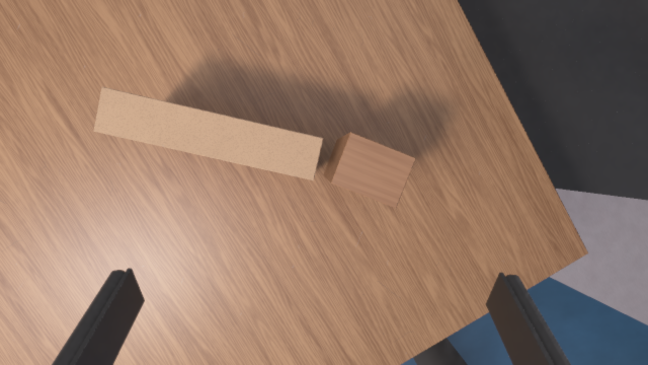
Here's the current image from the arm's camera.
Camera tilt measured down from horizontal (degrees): 85
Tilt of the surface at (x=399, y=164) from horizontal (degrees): 0
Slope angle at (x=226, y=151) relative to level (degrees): 0
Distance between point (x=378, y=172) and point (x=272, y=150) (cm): 10
